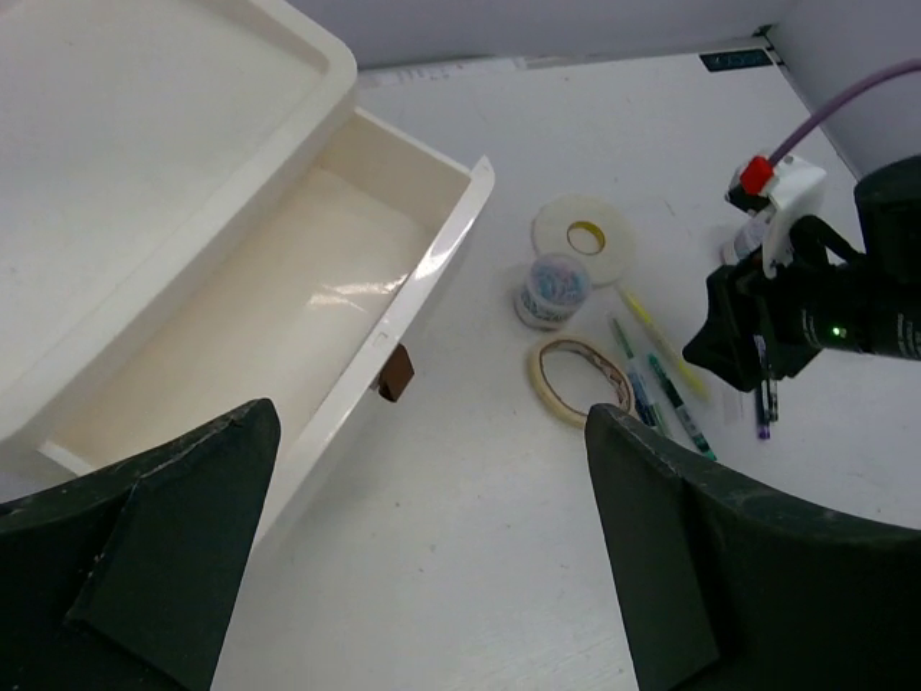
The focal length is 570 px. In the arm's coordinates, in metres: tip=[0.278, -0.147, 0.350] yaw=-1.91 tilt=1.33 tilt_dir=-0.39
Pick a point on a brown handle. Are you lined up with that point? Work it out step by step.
Brown handle: at (395, 377)
Going straight down, the gripper lands at: (367, 550)
Offset right in the image ≈ 0.001 m
Offset up in the image ≈ 0.066 m
Image right, in the arm's axes = (cos(yaw), sin(yaw)) = (cos(-1.91), sin(-1.91)) = (-0.333, -0.943)
Image up, in the arm's axes = (-sin(yaw), cos(yaw)) = (0.943, -0.333)
Move = offset right × image right + offset up × image up = 0.001 × (-0.333, -0.943) + 0.066 × (0.943, -0.333) = (0.062, -0.023) m
Goal = tip + move = (0.278, -0.147) + (0.062, -0.023) = (0.340, -0.170) m
Distance to move = √(0.062² + (-0.023)²) = 0.066 m
Lined up (within 0.02 m)? 0.066 ≥ 0.02, so no
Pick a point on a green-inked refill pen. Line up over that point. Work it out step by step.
Green-inked refill pen: at (667, 385)
Going straight down, the gripper lands at: (367, 550)
Offset right in the image ≈ 0.276 m
Offset up in the image ≈ 0.155 m
Image right, in the arm's axes = (cos(yaw), sin(yaw)) = (cos(-1.91), sin(-1.91)) = (-0.333, -0.943)
Image up, in the arm's axes = (-sin(yaw), cos(yaw)) = (0.943, -0.333)
Move = offset right × image right + offset up × image up = 0.276 × (-0.333, -0.943) + 0.155 × (0.943, -0.333) = (0.054, -0.312) m
Goal = tip + move = (0.278, -0.147) + (0.054, -0.312) = (0.332, -0.459) m
Distance to move = √(0.054² + (-0.312)²) = 0.317 m
Lined up to begin with (within 0.02 m)? 0.317 ≥ 0.02, so no
